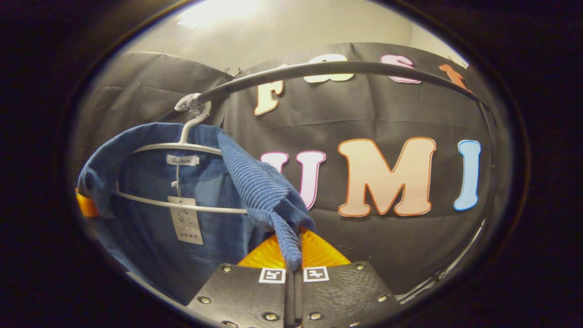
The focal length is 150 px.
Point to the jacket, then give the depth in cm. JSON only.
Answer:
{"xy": [255, 182], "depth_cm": 13.6}

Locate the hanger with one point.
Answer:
(182, 146)

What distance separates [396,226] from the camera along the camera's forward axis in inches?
14.61

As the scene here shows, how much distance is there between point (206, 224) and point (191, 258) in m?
0.10

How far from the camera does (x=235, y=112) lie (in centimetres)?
84.7

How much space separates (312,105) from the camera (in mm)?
576

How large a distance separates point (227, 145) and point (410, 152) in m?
0.51

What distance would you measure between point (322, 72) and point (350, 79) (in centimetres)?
53.0

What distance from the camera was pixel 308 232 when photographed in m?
0.12

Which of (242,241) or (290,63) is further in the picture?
(290,63)

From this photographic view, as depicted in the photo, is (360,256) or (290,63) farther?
(290,63)

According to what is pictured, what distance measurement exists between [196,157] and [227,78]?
44.80 inches

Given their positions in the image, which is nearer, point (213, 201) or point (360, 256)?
point (213, 201)

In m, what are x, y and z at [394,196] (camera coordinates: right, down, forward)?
(0.339, 0.109, 0.388)

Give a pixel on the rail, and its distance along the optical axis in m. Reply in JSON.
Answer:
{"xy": [328, 70], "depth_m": 0.118}

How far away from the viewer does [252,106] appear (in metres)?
0.78

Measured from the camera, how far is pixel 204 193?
7.14 inches

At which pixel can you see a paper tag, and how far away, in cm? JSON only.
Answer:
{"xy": [184, 218], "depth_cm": 16.6}

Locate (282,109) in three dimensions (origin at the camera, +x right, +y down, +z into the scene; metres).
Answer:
(-0.050, -0.324, 0.661)

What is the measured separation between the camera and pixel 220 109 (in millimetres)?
841

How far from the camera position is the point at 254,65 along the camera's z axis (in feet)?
2.74
